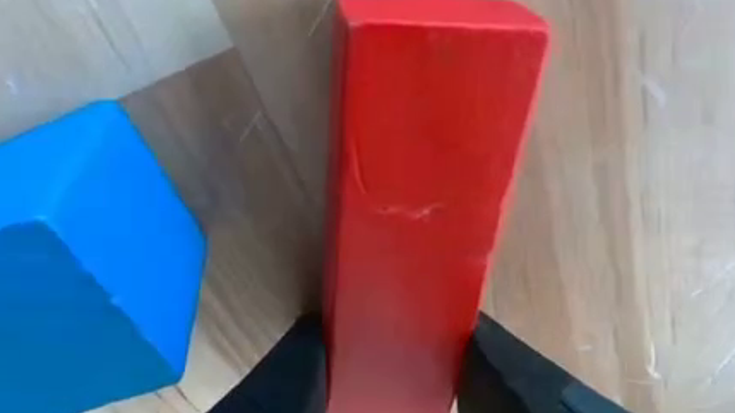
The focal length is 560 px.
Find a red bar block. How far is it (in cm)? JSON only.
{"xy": [437, 53], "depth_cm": 6.4}
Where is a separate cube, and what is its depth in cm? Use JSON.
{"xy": [23, 290], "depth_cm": 6.0}
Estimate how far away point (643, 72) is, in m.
0.079
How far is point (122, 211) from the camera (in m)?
0.069
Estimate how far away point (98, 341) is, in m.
0.066
